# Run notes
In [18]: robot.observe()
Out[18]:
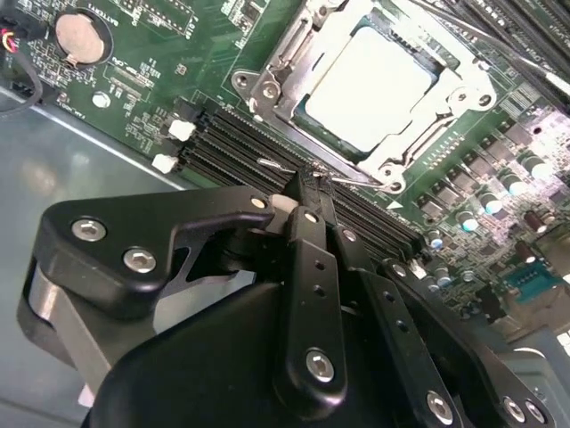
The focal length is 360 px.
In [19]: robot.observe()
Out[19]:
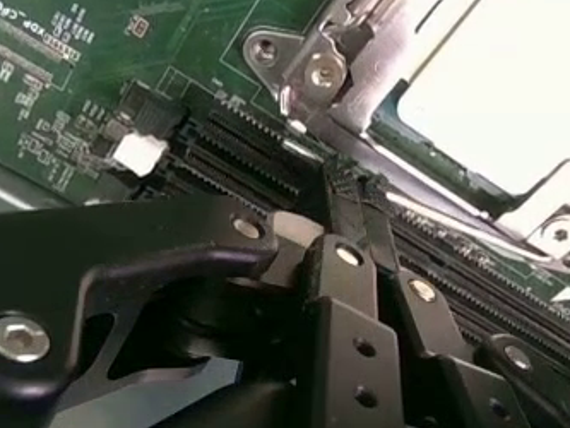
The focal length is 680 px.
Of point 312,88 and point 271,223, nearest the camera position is point 271,223.
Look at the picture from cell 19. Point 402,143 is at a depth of 15.5 centimeters.
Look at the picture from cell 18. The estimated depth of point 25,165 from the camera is 17.3 centimeters.
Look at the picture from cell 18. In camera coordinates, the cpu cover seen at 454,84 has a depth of 14.8 centimeters.
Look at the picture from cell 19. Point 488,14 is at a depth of 13.3 centimeters.
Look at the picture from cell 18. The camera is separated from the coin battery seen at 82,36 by 14.6 centimeters.
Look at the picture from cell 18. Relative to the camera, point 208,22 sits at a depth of 14.6 centimeters.
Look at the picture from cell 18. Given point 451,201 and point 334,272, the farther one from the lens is point 451,201.
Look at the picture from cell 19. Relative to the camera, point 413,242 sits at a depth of 17.0 centimeters.
